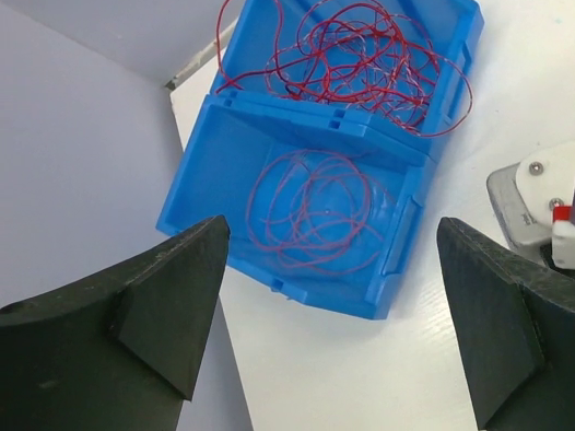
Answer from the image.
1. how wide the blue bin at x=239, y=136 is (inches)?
Roughly 6.0in.
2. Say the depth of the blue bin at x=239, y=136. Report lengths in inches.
19.1in or so.
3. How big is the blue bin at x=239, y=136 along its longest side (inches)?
9.8in or so.
